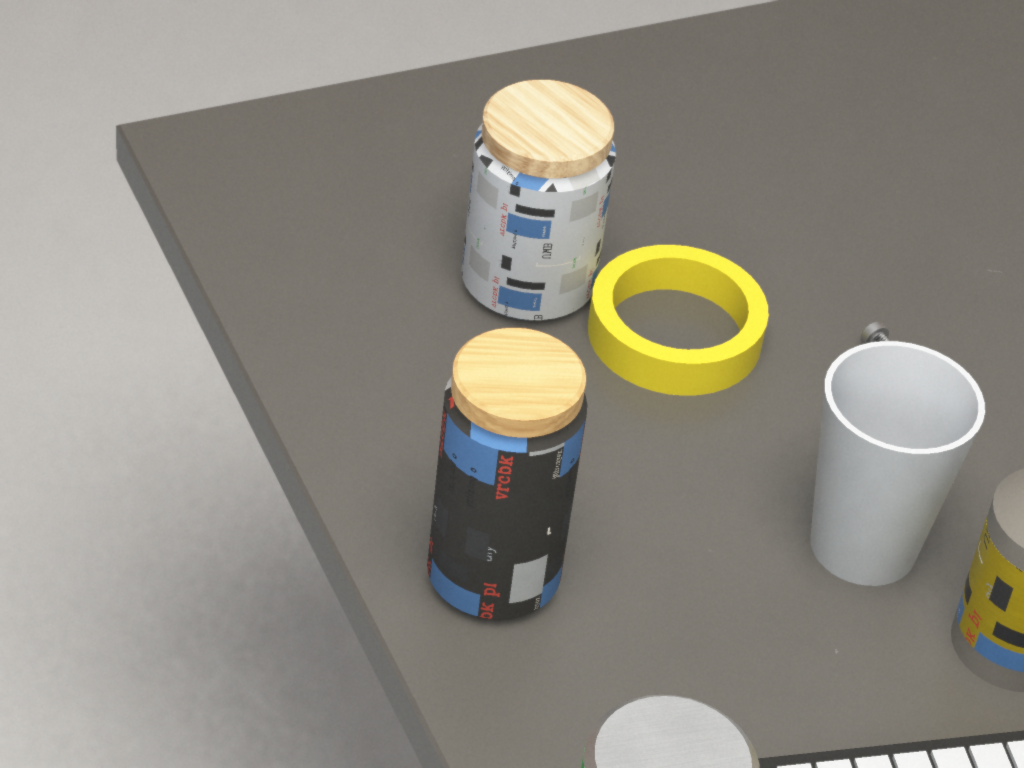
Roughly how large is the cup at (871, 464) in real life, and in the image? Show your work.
Actual size: about 12.3 cm
Opposite edges: (823, 565), (928, 349)
Size in pixels = sqrt((928 - 823)^2 + (565 - 349)^2) = 240 px
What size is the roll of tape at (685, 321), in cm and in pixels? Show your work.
Actual size: about 9.6 cm
Opposite edges: (591, 303), (763, 337)
Size in pixels = sqrt((763 - 591)^2 + (337 - 303)^2) = 175 px
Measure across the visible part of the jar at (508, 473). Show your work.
Actual size: about 6.6 cm
Opposite edges: (437, 466), (575, 480)
Size in pixels = sqrt((575 - 437)^2 + (480 - 466)^2) = 139 px
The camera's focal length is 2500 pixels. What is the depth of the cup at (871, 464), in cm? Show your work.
Depth = focal length * actual size / size in pixels = 2500 * 12.3 / 240 = 128.1 cm
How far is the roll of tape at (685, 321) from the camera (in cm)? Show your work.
Depth = focal length * actual size / size in pixels = 2500 * 9.6 / 175 = 137.1 cm
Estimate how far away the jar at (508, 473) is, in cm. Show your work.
Depth = focal length * actual size / size in pixels = 2500 * 6.6 / 139 = 118.7 cm
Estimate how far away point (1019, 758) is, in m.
1.18
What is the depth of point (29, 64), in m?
2.53
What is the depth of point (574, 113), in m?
1.34
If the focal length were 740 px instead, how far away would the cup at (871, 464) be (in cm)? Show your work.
Depth = focal length * actual size / size in pixels = 740 * 12.3 / 240 = 37.9 cm
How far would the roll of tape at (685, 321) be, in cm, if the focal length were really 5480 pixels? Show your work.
Depth = focal length * actual size / size in pixels = 5480 * 9.6 / 175 = 300.6 cm
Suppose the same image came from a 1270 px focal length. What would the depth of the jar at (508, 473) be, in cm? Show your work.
Depth = focal length * actual size / size in pixels = 1270 * 6.6 / 139 = 60.3 cm
